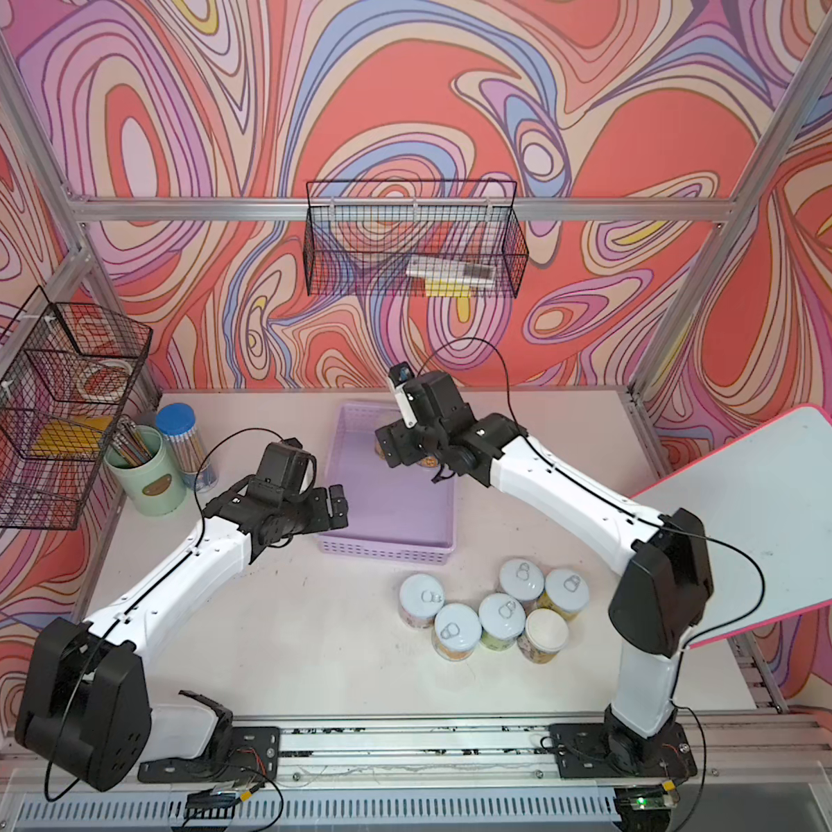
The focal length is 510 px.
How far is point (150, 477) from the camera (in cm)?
93.5
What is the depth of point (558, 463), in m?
0.57
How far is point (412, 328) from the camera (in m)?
1.15
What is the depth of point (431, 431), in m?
0.70
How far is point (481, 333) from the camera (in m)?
1.15
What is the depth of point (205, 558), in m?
0.53
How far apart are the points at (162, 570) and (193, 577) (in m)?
0.03
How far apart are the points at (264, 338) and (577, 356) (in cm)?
73.5
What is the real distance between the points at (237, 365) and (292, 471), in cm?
61.7
